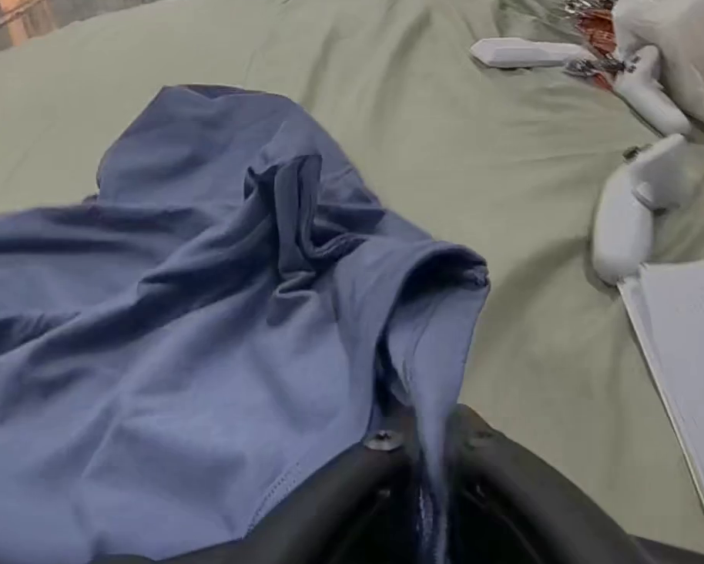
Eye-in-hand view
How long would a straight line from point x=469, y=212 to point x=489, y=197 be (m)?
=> 0.021 meters
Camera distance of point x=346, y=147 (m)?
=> 0.330 meters
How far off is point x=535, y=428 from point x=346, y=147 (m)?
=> 0.244 meters
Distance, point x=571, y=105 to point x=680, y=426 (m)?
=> 0.308 meters
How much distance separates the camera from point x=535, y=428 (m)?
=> 0.180 meters
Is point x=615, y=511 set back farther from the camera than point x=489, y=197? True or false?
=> False
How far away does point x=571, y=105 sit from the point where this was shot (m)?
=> 0.349 meters
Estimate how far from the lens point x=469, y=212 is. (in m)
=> 0.272 meters
